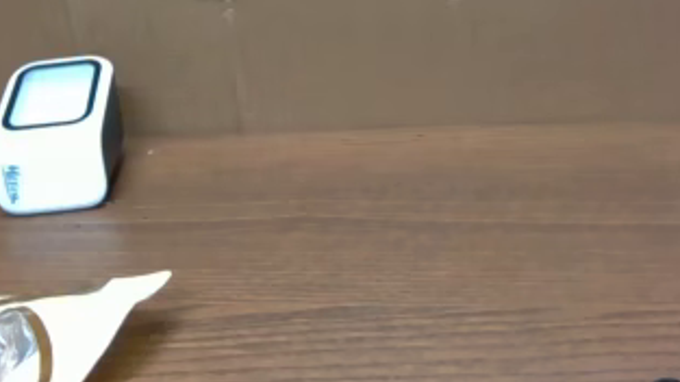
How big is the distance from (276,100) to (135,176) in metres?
0.142

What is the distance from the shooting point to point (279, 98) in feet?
2.058

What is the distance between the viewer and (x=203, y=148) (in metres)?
0.619

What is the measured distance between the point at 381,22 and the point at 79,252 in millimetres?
300

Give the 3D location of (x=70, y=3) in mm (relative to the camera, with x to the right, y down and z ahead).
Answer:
(-241, -168, 608)

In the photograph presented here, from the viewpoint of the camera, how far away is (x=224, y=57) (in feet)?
2.015

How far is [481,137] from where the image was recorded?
596 mm

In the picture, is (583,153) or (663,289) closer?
(663,289)

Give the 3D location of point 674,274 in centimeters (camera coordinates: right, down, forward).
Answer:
(19.0, 4.7, 41.5)

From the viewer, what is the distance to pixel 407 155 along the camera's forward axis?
0.578 meters

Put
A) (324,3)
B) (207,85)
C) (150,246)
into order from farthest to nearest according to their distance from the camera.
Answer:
(207,85)
(324,3)
(150,246)

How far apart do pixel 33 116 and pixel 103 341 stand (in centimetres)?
25.3

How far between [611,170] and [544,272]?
14.6 centimetres

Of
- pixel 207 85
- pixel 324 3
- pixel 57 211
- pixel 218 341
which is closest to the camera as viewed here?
pixel 218 341

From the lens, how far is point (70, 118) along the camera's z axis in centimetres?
53.1

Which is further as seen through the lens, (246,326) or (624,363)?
(246,326)

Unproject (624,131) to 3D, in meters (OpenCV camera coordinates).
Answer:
(0.230, -0.049, 0.583)

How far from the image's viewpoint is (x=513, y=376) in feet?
1.163

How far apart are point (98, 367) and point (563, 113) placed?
421 millimetres

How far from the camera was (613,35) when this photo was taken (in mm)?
567

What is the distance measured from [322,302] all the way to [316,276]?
28 millimetres

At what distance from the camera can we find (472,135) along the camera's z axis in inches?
23.69

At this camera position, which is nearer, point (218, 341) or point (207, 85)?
point (218, 341)
